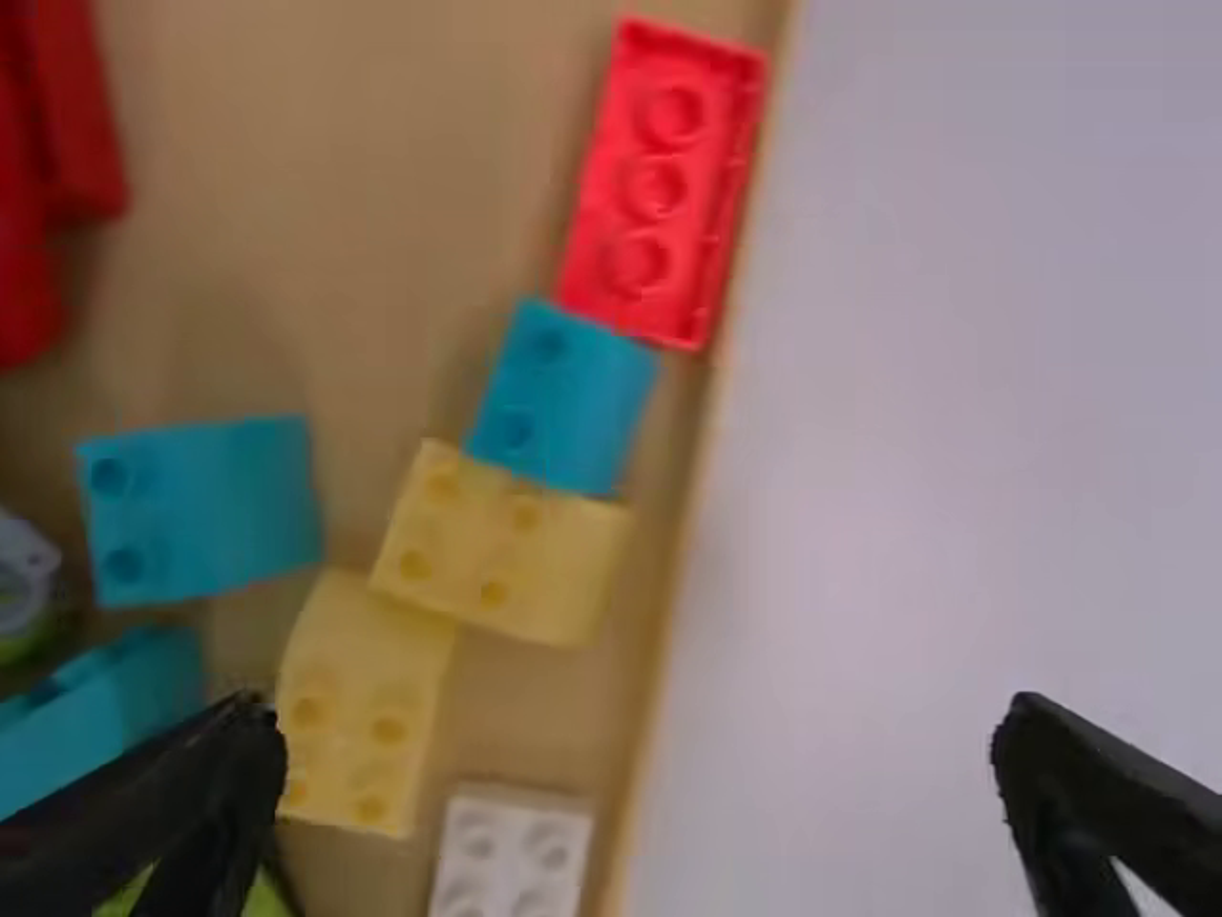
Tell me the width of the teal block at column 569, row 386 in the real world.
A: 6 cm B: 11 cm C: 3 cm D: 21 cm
C: 3 cm

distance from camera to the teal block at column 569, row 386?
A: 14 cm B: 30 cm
A: 14 cm

